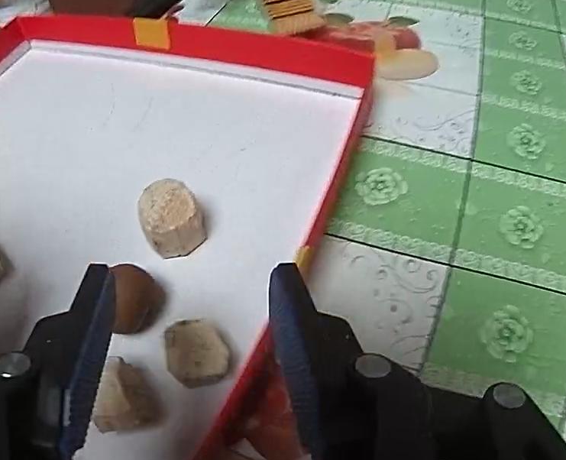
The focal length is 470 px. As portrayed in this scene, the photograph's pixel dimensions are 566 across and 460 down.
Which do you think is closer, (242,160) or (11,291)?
(11,291)

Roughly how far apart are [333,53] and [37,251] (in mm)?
170

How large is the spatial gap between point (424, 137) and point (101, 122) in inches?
6.69

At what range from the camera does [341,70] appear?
22.7 centimetres

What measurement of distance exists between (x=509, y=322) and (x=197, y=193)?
5.55 inches

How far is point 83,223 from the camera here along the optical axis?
197mm

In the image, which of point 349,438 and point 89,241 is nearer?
point 349,438

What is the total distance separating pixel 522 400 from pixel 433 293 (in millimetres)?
96

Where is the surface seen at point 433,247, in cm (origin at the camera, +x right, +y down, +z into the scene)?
(6.1, 0.9, 18.5)

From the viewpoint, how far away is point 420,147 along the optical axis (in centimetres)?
21.8

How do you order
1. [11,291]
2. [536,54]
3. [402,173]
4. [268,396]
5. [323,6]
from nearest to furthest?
[268,396] < [11,291] < [402,173] < [536,54] < [323,6]

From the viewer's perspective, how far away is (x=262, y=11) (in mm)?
314

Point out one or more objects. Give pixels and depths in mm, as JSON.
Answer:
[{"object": "red-rimmed white tray", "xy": [348, 145], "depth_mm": 185}, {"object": "brown round fruit", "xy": [136, 286], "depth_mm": 157}, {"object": "green fruit-print tablecloth", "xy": [539, 191], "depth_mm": 194}, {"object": "small beige chunk", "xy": [197, 353], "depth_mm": 150}]

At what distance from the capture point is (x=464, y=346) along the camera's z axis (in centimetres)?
15.7

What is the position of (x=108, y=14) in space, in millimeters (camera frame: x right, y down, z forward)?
(-576, -725, 1392)

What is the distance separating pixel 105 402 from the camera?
0.433 ft

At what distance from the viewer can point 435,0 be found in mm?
298

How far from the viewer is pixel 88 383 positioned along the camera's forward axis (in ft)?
0.279
